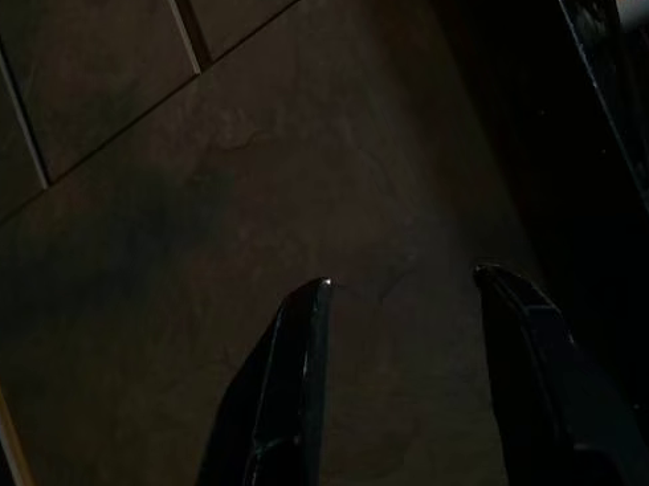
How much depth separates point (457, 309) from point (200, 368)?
Approximately 13.9 cm
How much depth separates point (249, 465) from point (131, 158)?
Approximately 43.3 cm
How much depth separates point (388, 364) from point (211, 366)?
Approximately 9.8 cm
